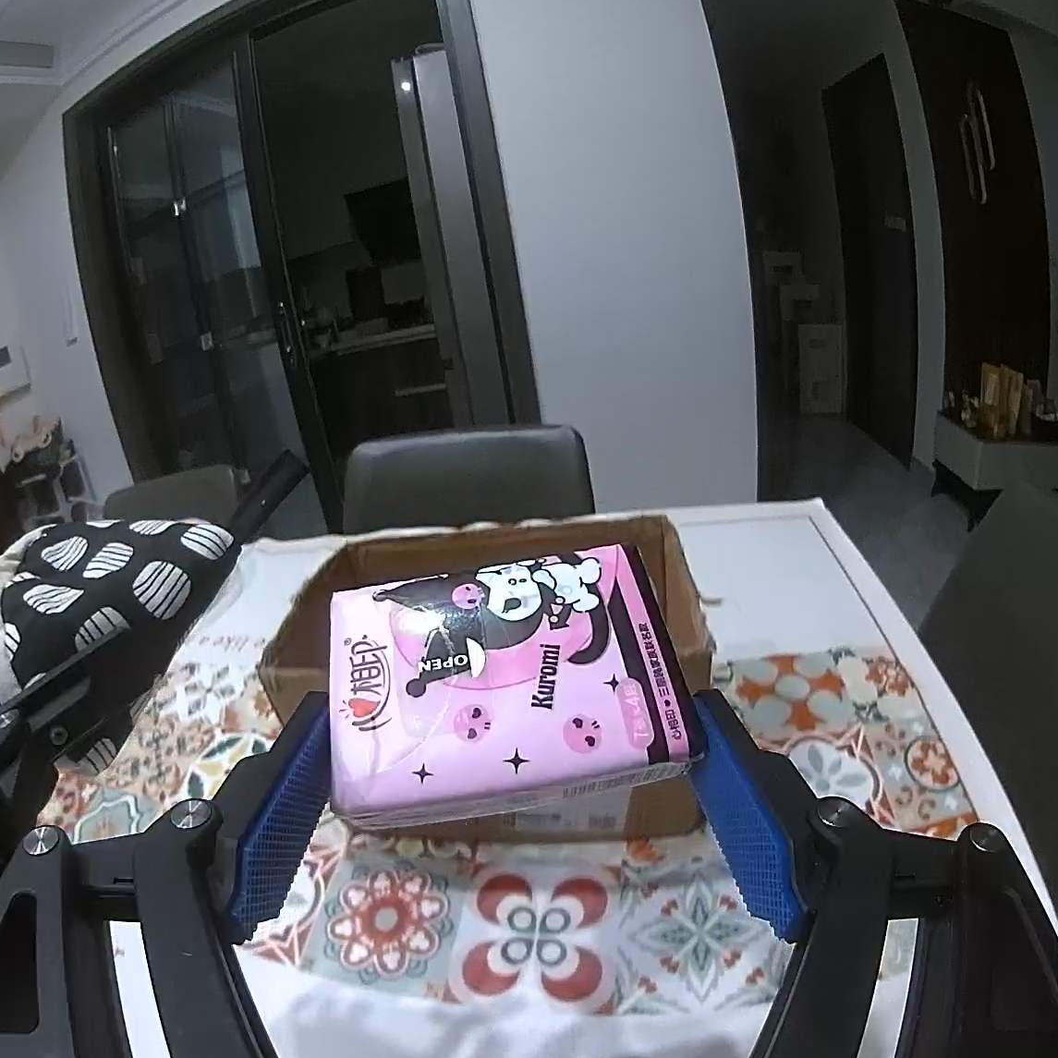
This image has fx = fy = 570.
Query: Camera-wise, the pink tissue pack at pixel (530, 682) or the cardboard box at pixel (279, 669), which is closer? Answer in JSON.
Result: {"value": "pink tissue pack"}
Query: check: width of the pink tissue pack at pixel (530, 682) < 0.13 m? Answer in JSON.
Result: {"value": true}
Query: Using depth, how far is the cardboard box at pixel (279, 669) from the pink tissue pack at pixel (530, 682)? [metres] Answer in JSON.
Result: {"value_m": 0.214}
